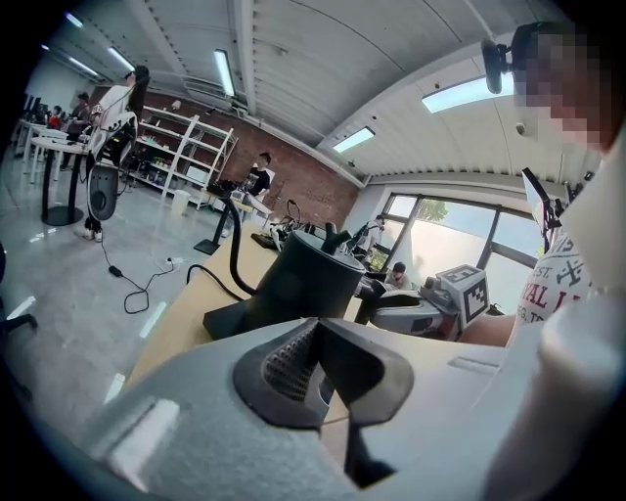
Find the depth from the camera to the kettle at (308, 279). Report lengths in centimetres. That's 13.3cm.
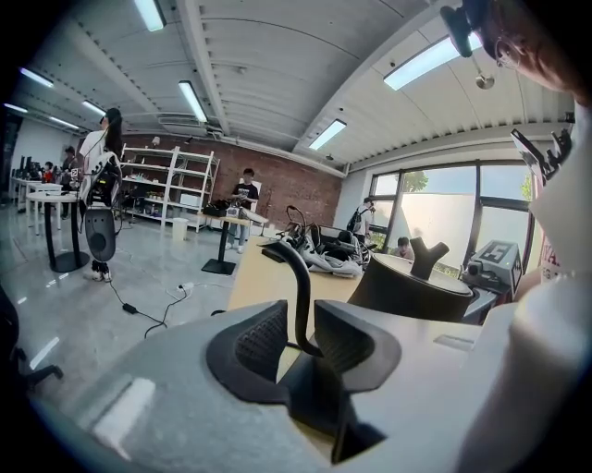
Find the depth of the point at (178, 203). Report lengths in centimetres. That's 270.9cm.
